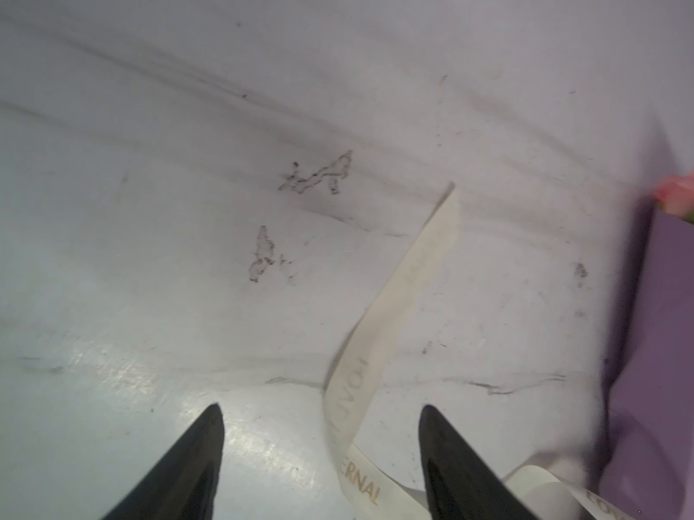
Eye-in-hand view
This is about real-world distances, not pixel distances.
A straight line from the spot at pixel (550,432) to the spot at pixel (491,71) would be 29 centimetres long.
Seen from the camera, the spot at pixel (550,432) lies at a depth of 28 centimetres.
For the spot at pixel (473,50) versus the spot at pixel (510,330), closer to the camera is the spot at pixel (473,50).
The spot at pixel (491,71) sits 21 centimetres from the camera.
The photo places the spot at pixel (143,69) at a depth of 13 centimetres.
Relative to the camera, the spot at pixel (304,460) sits at a depth of 18 centimetres.
The distance from the camera to the spot at pixel (561,384) is 28 centimetres.
